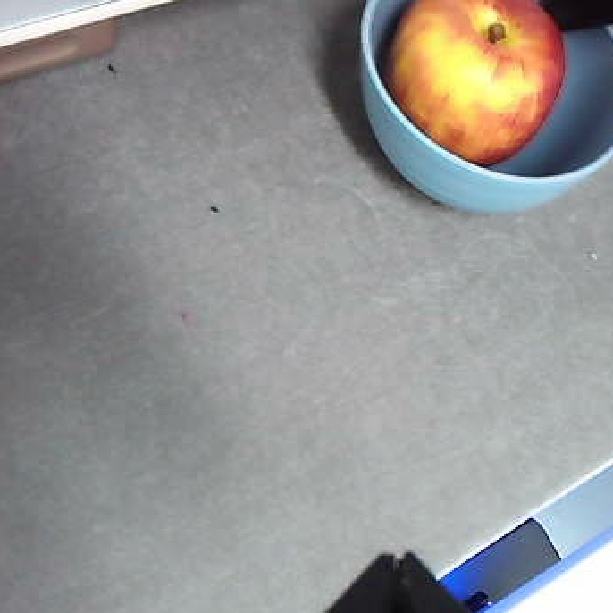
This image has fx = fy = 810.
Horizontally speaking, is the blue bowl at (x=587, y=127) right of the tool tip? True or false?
true
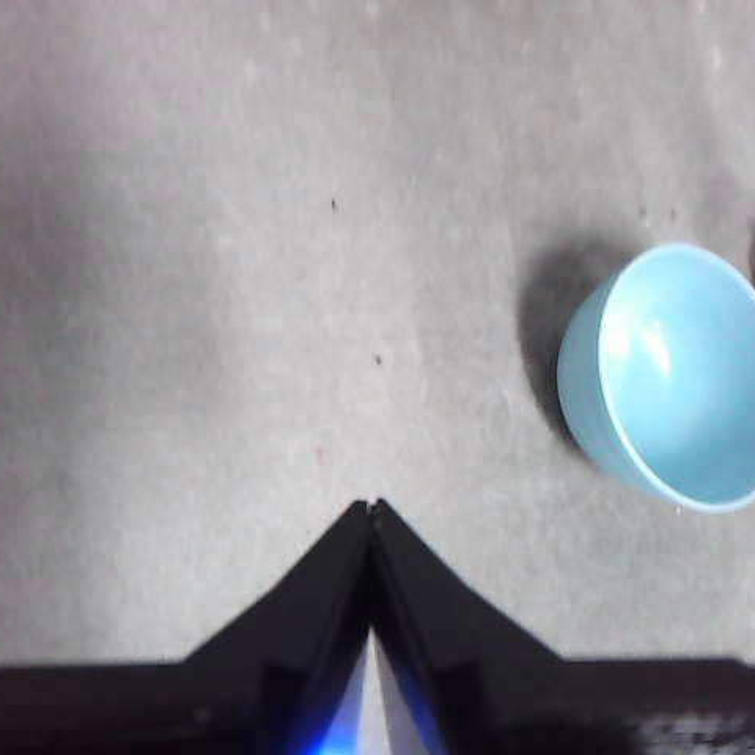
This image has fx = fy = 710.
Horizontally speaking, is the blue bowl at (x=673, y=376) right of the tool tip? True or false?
true
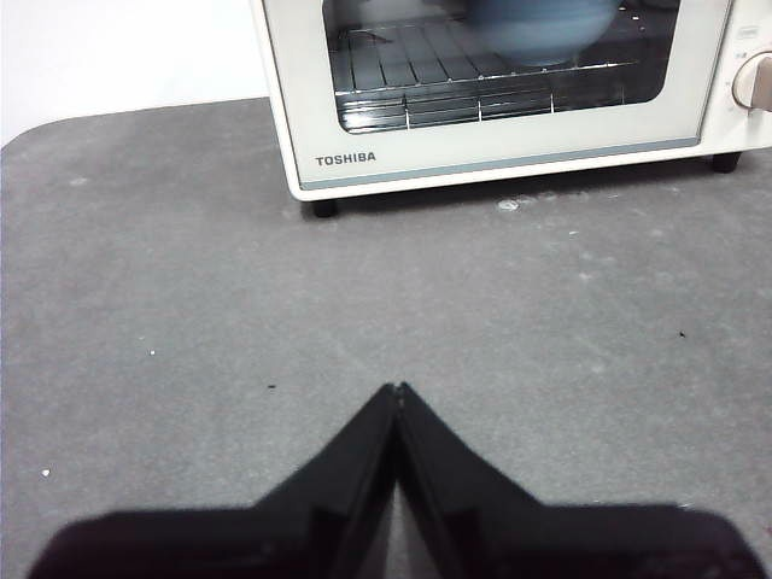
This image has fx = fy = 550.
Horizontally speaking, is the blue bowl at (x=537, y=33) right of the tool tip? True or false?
true
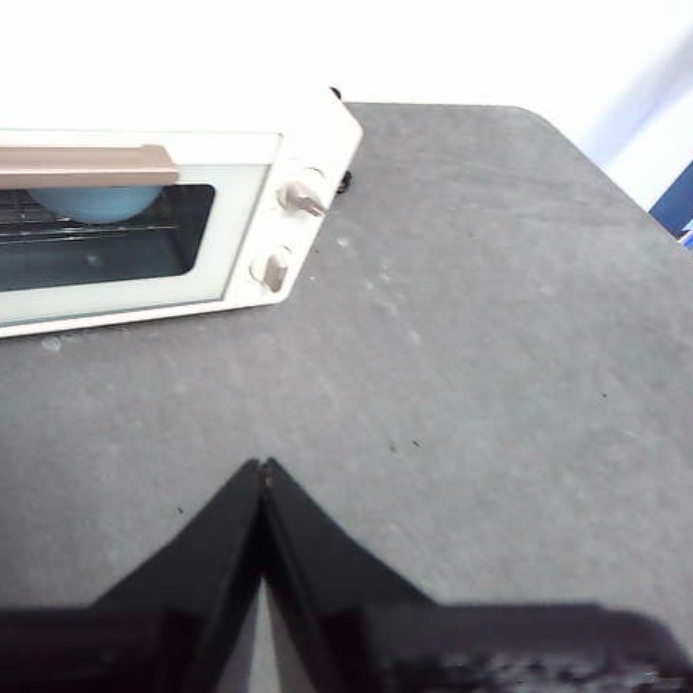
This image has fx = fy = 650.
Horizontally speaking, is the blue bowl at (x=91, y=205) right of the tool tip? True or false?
false
